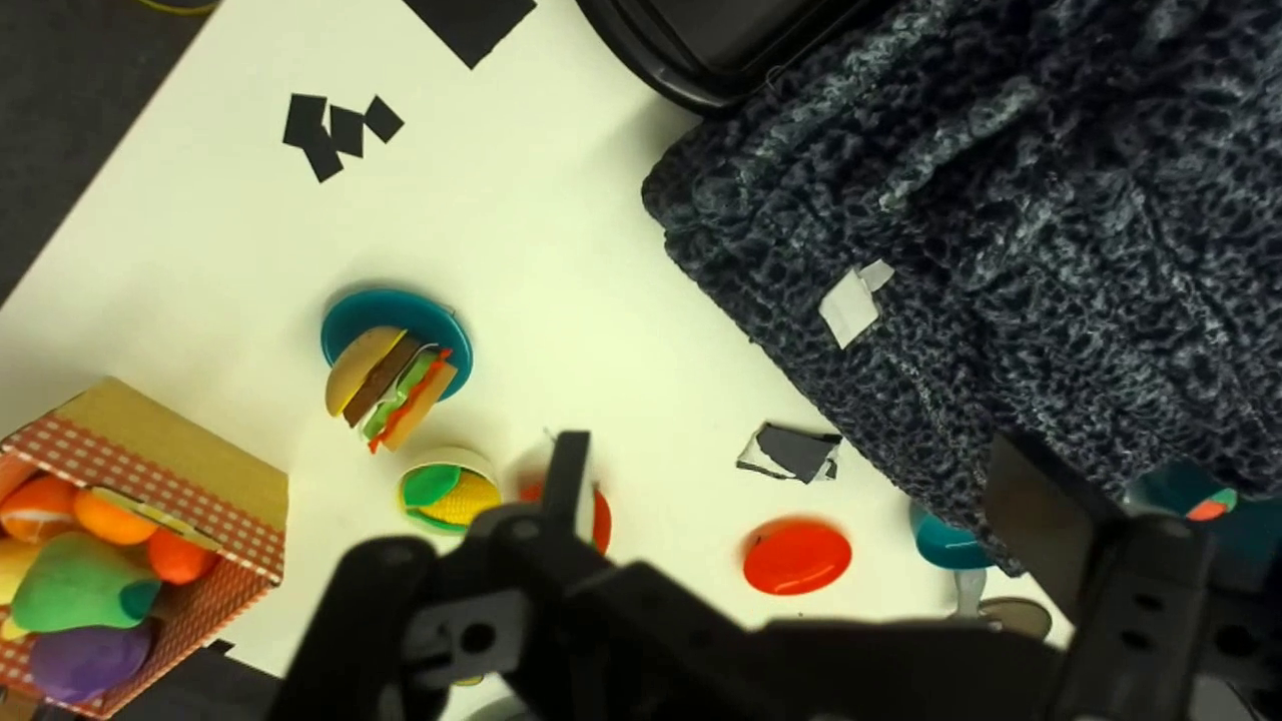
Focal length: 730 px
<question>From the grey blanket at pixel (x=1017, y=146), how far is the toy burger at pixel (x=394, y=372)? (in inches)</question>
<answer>It comes to 15.0 in.</answer>
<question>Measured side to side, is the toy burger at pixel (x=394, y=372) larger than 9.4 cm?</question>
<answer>No</answer>
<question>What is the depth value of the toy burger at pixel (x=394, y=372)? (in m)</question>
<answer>I'd say 0.486 m.</answer>
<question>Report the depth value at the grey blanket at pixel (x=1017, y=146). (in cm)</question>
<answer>I'd say 32.9 cm.</answer>
